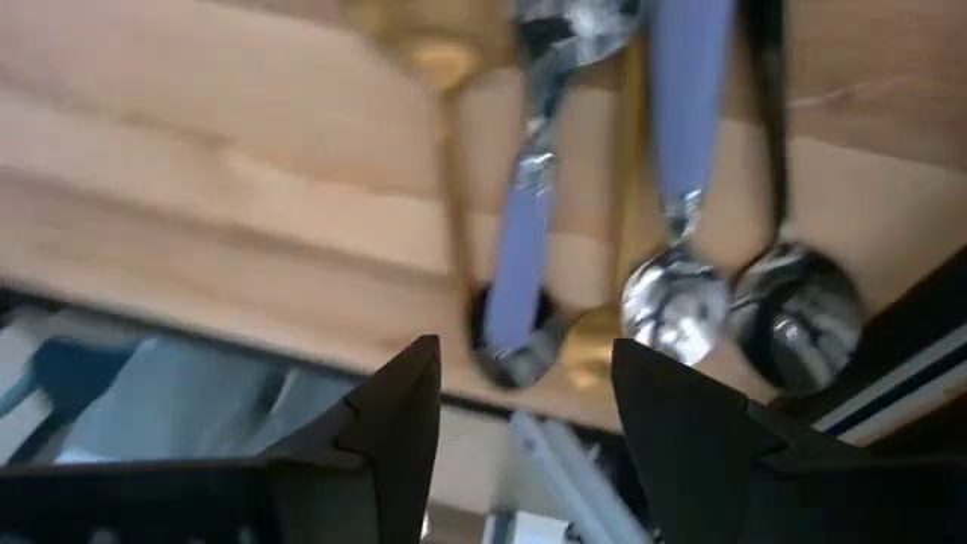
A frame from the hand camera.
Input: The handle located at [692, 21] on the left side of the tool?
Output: No.
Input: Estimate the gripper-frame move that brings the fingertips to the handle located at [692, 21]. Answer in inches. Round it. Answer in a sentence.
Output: It's 1 in to the right, 3 in up and 1 in forward in the gripper's frame.
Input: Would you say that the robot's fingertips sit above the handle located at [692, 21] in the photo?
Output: No.
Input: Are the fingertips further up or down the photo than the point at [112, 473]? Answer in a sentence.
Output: The fingertips are further up in the photo.
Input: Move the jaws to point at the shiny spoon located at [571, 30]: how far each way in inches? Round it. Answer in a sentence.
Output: For the TCP to aim directly at the shiny spoon located at [571, 30], the required in-plane correction is 0 in to the right and 3 in up.
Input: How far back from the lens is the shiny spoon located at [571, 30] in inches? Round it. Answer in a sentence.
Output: The distance from the camera to the shiny spoon located at [571, 30] is 5 in.
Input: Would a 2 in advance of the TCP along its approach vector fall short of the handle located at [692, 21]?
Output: No.
